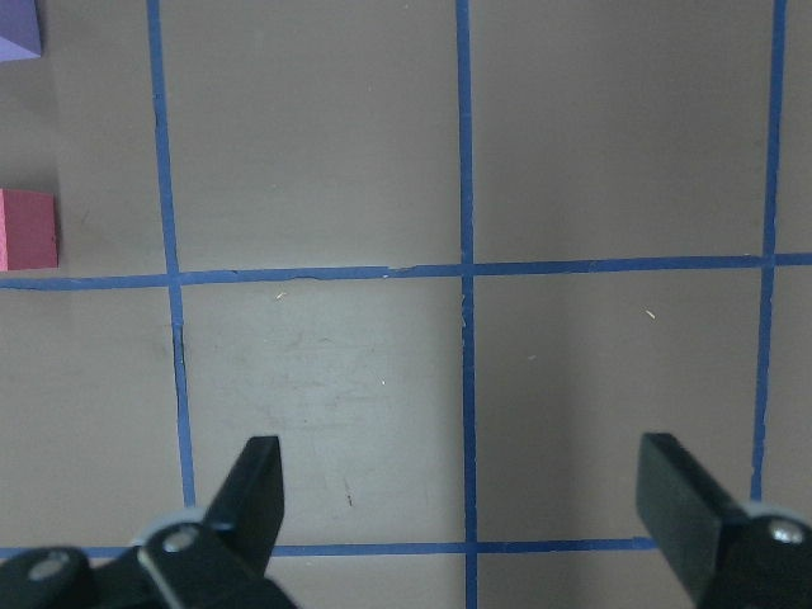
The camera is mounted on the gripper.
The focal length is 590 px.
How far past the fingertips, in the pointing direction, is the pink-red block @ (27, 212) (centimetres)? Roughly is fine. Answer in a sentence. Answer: In the gripper's forward direction, the gap from the tips to the pink-red block @ (27, 212) measures 30 centimetres.
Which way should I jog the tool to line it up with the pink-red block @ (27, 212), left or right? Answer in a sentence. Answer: The lateral correction needed for the pink-red block @ (27, 212) is to the left.
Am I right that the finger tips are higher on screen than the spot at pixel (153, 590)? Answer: Yes.
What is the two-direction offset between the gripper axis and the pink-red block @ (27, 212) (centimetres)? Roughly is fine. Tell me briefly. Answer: It's 32 centimetres left and 5 centimetres up.
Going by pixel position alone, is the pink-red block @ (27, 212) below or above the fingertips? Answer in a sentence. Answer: In the image, the pink-red block @ (27, 212) is above the fingertips.
